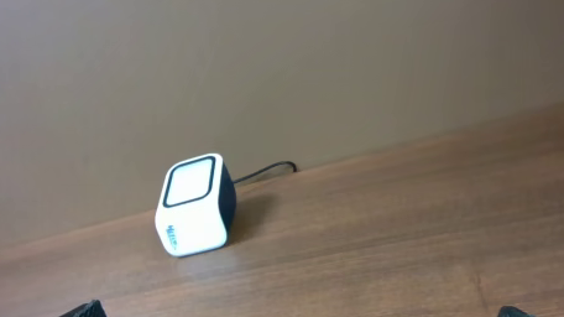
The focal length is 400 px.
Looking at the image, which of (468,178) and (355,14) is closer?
(468,178)

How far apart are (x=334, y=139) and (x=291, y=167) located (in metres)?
0.085

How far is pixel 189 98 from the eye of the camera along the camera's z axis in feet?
2.035

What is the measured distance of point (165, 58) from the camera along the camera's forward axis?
59.8 centimetres

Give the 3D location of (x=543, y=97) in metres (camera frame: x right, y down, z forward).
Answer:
(0.371, -0.087, 0.553)

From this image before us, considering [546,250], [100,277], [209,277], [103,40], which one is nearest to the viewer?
[546,250]

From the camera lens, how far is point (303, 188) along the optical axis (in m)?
0.585

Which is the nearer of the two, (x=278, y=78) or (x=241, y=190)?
(x=278, y=78)

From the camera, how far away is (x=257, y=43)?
1.877 ft

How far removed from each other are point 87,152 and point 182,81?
219 millimetres

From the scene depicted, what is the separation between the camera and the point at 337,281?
1.251 feet

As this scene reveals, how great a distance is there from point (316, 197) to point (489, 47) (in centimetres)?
31.0

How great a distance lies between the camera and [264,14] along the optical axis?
0.554 metres

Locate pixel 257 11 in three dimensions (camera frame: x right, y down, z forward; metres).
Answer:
(-0.032, -0.198, 0.553)

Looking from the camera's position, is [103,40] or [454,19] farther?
[103,40]

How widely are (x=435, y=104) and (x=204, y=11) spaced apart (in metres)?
0.351

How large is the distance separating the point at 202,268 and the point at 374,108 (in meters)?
0.329

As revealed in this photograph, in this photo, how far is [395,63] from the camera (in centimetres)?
56.0

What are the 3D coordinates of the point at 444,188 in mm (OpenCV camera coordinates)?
(191, 36, 460)

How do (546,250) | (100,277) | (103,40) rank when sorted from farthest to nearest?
(103,40)
(100,277)
(546,250)

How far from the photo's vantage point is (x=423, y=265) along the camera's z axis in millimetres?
360

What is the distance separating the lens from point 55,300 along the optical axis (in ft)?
1.774

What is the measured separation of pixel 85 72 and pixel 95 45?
0.047m
